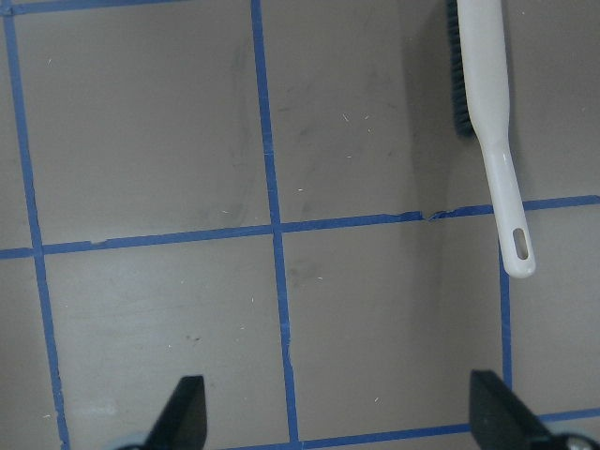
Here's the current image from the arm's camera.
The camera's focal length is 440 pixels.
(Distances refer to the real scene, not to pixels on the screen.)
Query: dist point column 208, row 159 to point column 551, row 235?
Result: About 37.0 cm.
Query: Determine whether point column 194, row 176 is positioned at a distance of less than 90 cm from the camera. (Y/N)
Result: Y.
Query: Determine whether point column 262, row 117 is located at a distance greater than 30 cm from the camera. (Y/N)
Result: Y.
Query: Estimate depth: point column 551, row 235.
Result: About 46.3 cm.
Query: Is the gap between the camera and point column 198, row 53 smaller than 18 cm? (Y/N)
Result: N.
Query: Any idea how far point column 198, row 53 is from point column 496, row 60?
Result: About 28.2 cm.
